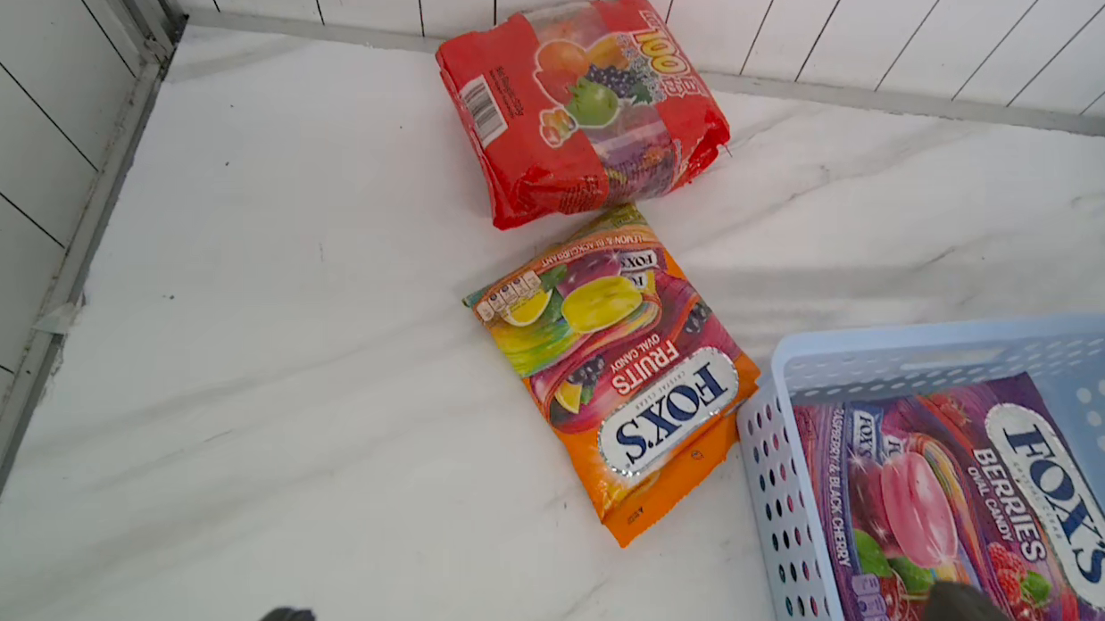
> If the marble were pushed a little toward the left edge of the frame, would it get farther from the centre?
yes
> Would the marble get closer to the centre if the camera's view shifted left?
yes
